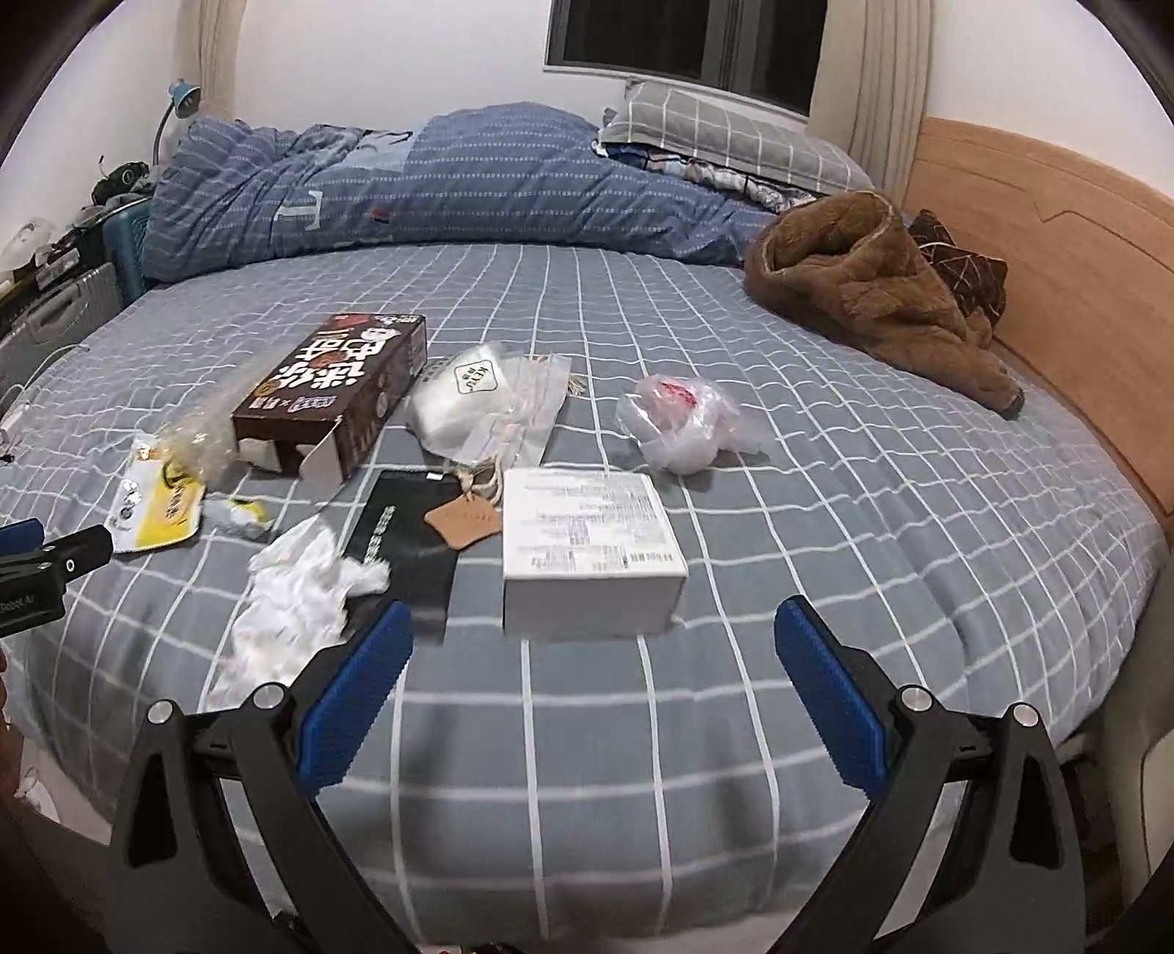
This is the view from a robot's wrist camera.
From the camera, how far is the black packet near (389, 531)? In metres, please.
0.214 m
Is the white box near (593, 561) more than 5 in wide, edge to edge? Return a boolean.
False
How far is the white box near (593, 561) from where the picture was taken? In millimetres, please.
166 mm
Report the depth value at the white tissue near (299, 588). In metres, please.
0.148 m
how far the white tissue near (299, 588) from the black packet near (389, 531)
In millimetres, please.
69 mm
